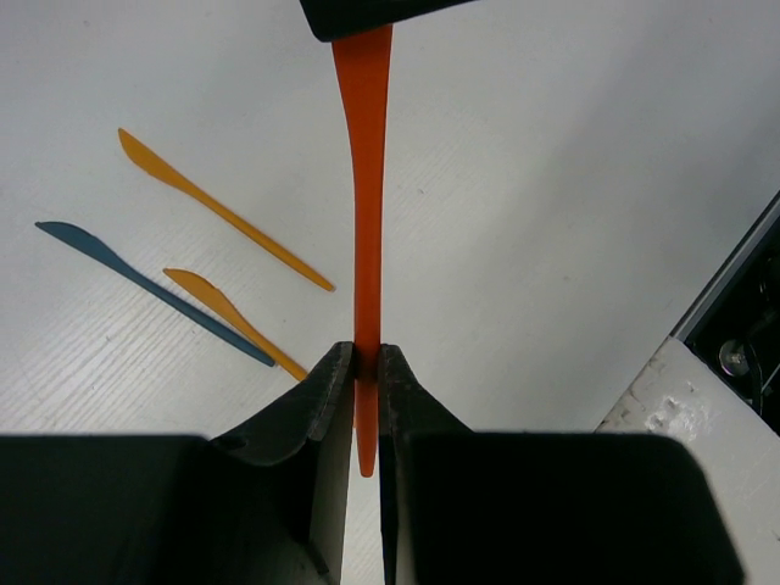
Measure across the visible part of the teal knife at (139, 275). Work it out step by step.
Physical size ≈ 16.8 cm
Endpoints: (49, 221), (261, 350)
Size in pixels = √((261 - 49)² + (350 - 221)²) = 248 px
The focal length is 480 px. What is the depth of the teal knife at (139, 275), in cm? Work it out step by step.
Distance = focal length × physical size / size in pixels = 480 × 16.8 / 248 = 32.5 cm
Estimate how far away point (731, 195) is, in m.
0.395
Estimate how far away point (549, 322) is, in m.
0.362
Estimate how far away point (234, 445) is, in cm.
7.2
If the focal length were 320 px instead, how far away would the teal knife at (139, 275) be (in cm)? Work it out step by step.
Distance = focal length × physical size / size in pixels = 320 × 16.8 / 248 = 21.7 cm
